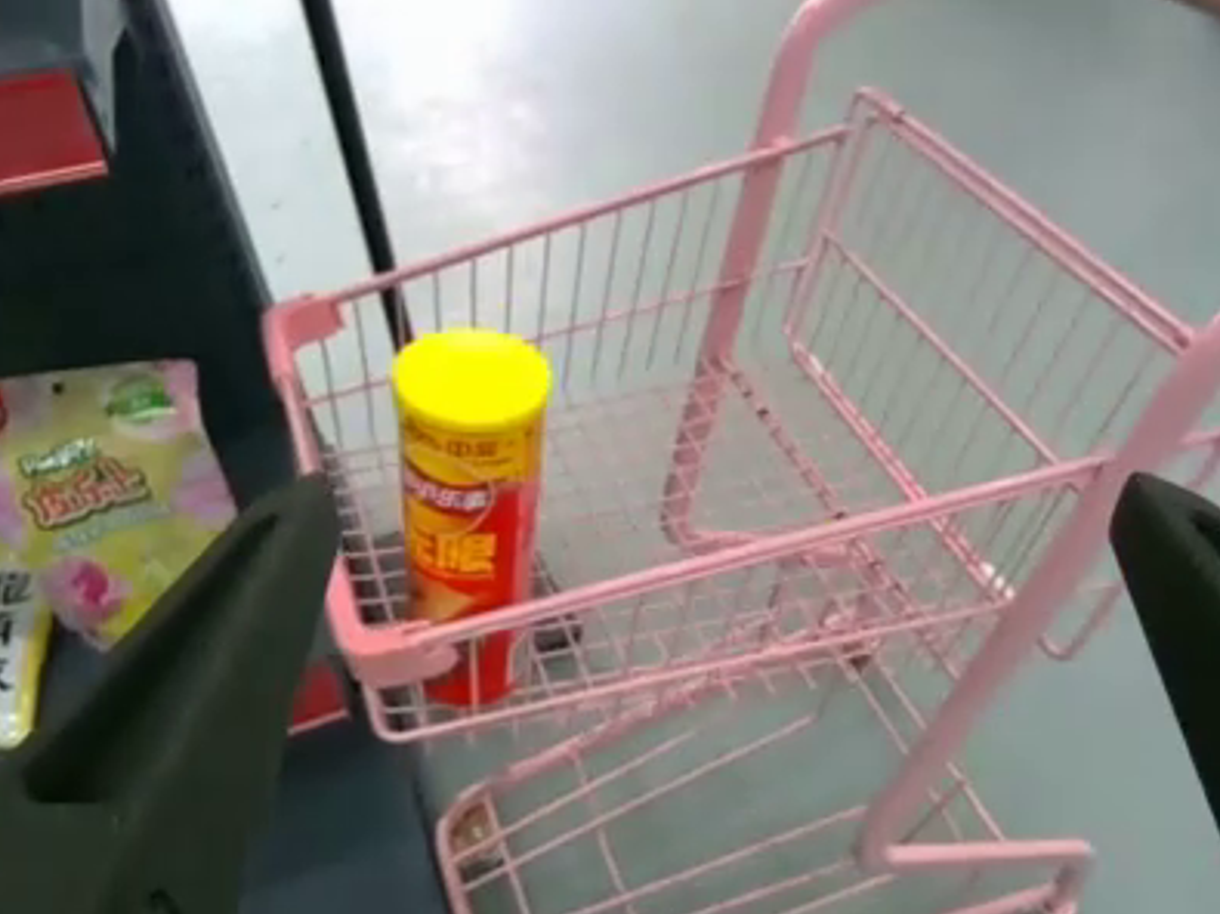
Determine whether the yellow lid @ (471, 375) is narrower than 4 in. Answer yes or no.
Yes
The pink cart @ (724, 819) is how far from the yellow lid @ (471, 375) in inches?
33
